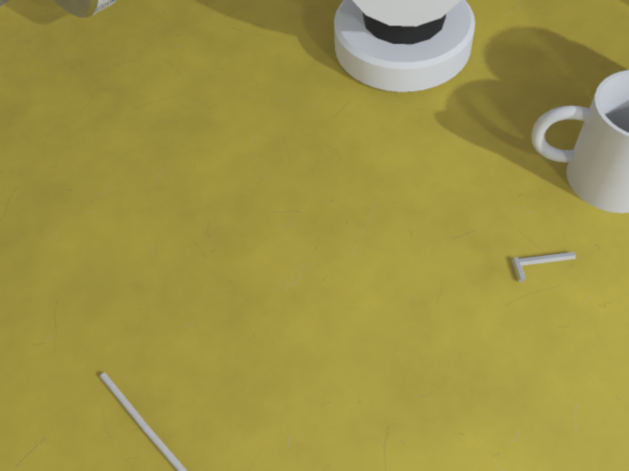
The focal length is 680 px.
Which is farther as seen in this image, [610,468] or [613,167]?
[613,167]

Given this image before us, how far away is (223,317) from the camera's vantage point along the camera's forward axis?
0.504 m

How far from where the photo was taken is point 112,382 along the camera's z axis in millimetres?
477

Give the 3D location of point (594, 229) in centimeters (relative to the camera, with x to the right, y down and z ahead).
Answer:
(21.7, -0.5, 52.9)

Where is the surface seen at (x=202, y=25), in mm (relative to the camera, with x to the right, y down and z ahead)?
(-114, -215, 694)

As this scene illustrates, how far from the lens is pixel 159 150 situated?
0.601m

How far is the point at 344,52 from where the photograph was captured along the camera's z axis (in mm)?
622

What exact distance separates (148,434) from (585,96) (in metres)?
0.463

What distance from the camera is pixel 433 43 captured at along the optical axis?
0.607 metres

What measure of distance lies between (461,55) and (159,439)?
16.22 inches

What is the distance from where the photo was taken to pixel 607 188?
1.700 ft

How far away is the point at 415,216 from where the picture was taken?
545 millimetres

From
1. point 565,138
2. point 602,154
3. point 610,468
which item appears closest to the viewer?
point 610,468

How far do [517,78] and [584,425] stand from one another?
0.325m

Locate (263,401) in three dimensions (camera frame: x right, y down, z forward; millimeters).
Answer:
(-35, 114, 466)

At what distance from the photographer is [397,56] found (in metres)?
0.600

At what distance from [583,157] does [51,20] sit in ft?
1.787

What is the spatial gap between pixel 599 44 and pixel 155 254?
45.4cm

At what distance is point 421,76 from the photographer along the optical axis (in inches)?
23.79

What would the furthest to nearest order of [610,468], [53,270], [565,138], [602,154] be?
[565,138]
[53,270]
[602,154]
[610,468]

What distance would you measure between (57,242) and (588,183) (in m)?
0.425

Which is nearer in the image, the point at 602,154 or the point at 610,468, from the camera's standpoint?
the point at 610,468

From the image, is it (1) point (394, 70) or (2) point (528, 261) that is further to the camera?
(1) point (394, 70)
